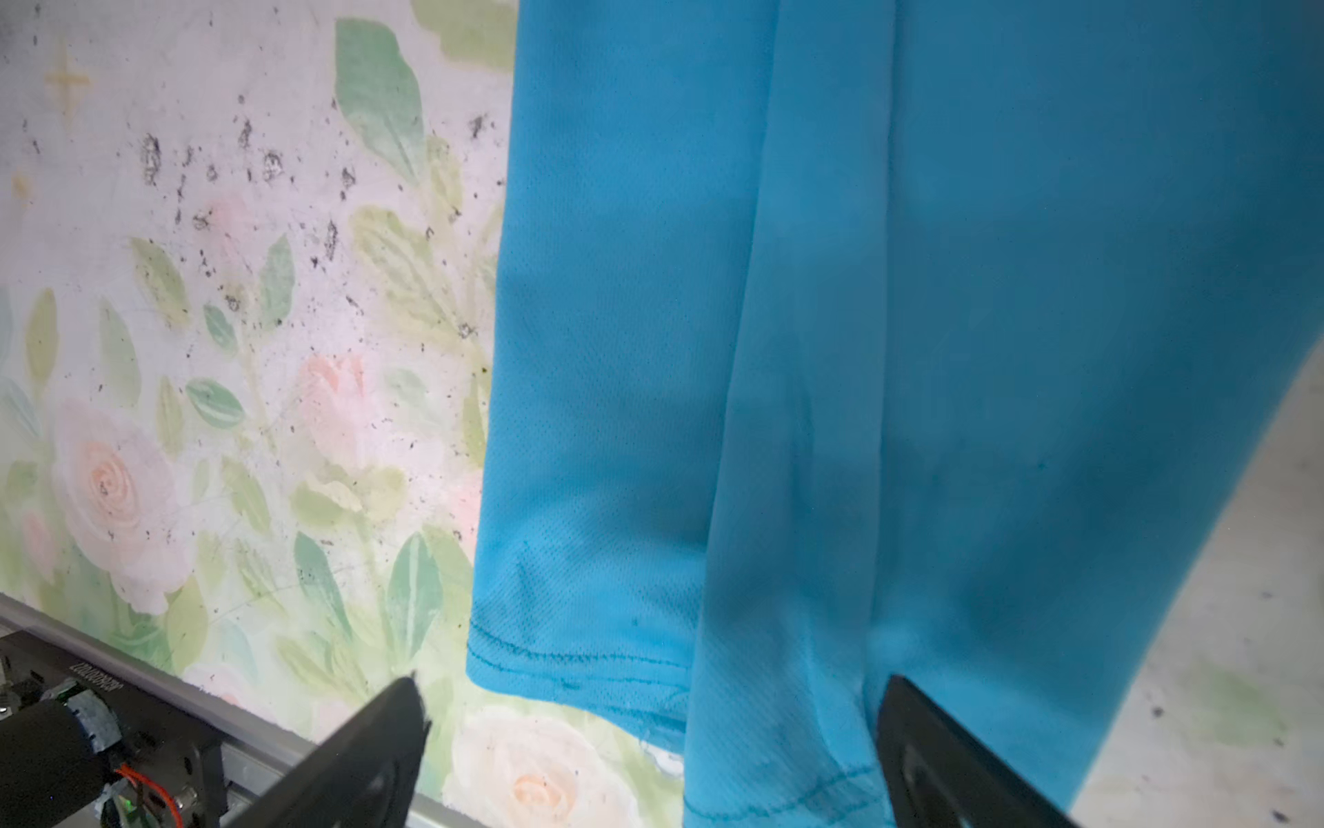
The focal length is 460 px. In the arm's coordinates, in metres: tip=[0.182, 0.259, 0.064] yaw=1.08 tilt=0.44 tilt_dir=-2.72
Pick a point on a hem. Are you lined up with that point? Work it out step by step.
Hem: at (628, 691)
Spot straight below the gripper: (695, 594)
Error right in the image ≈ -0.022 m
Error up in the image ≈ -0.037 m
Image right, in the arm's axes = (cos(yaw), sin(yaw)) = (cos(1.08), sin(1.08)) = (0.471, 0.882)
Image up, in the arm's axes = (-sin(yaw), cos(yaw)) = (-0.882, 0.471)
Move = error right × image right + error up × image up = -0.022 × (0.471, 0.882) + (-0.037) × (-0.882, 0.471) = (0.022, -0.037) m
Target = tip + move = (0.182, 0.259) + (0.022, -0.037) = (0.204, 0.222) m
Distance to move = √(0.022² + (-0.037)²) = 0.043 m
Lined up (within 0.02 m)? 0.043 ≥ 0.02, so no
